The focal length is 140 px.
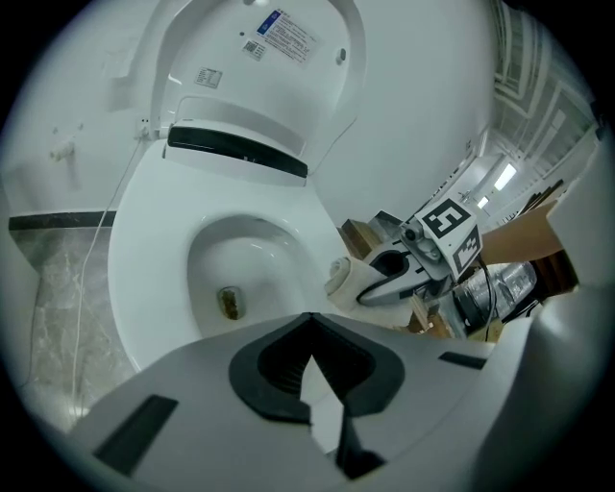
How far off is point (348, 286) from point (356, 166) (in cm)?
81.3

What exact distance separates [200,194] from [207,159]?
0.208 ft

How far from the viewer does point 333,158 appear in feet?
2.184

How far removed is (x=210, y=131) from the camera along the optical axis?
18.4 cm

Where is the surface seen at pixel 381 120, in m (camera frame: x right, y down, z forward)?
(0.375, -0.641, 0.561)

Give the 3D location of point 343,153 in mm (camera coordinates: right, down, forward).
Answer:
(183, -474, 663)

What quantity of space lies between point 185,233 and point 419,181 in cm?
177.7

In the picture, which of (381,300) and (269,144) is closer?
(381,300)

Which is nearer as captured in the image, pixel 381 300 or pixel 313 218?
pixel 381 300

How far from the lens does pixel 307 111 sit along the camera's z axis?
0.292 m

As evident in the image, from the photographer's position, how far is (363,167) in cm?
79.6

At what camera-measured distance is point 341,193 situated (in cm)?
91.2

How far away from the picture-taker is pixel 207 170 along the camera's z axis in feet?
0.651

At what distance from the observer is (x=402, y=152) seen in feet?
2.615

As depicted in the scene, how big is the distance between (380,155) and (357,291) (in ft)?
3.034

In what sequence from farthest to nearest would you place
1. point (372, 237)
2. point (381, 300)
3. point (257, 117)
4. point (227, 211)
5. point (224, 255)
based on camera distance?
1. point (372, 237)
2. point (224, 255)
3. point (257, 117)
4. point (227, 211)
5. point (381, 300)

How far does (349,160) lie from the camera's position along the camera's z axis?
2.347ft

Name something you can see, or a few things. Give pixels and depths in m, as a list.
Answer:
- cloth [343,280]: 0.183 m
